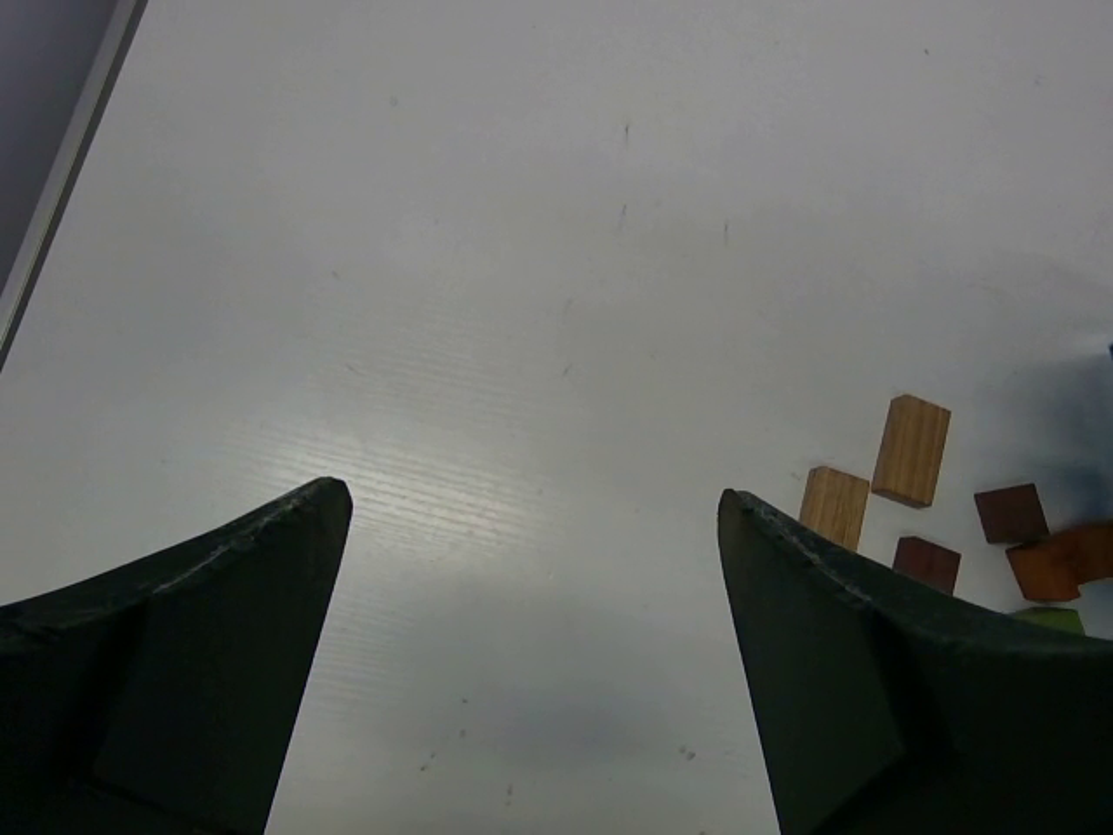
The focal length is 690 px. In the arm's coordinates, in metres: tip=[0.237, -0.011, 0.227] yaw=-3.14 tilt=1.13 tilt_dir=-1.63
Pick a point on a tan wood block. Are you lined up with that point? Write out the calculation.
Tan wood block: at (910, 460)
Spot straight below the gripper: (491, 552)
Offset right in the picture ≈ 0.233 m
Offset up in the picture ≈ 0.054 m
Picture right, in the arm's axes = (cos(yaw), sin(yaw)) = (cos(-3.14), sin(-3.14)) = (-1.000, -0.002)
Picture up, in the arm's axes = (-sin(yaw), cos(yaw)) = (0.002, -1.000)
Move = offset right · picture right + offset up · picture up = 0.233 · (-1.000, -0.002) + 0.054 · (0.002, -1.000) = (-0.233, -0.054) m
Target = tip + move = (0.237, -0.011) + (-0.233, -0.054) = (0.004, -0.065) m
Length of the move = √((-0.233)² + (-0.054)²) = 0.239 m
Lined up (within 0.02 m)? 0.239 ≥ 0.02, so no
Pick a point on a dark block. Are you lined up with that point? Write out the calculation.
Dark block: at (1011, 512)
Spot straight below the gripper: (491, 552)
Offset right in the picture ≈ 0.294 m
Offset up in the picture ≈ 0.027 m
Picture right, in the arm's axes = (cos(yaw), sin(yaw)) = (cos(-3.14), sin(-3.14)) = (-1.000, -0.002)
Picture up, in the arm's axes = (-sin(yaw), cos(yaw)) = (0.002, -1.000)
Move = offset right · picture right + offset up · picture up = 0.294 · (-1.000, -0.002) + 0.027 · (0.002, -1.000) = (-0.294, -0.028) m
Target = tip + move = (0.237, -0.011) + (-0.294, -0.028) = (-0.057, -0.039) m
Length of the move = √((-0.294)² + (-0.028)²) = 0.295 m
Lined up (within 0.02 m)? 0.295 ≥ 0.02, so no
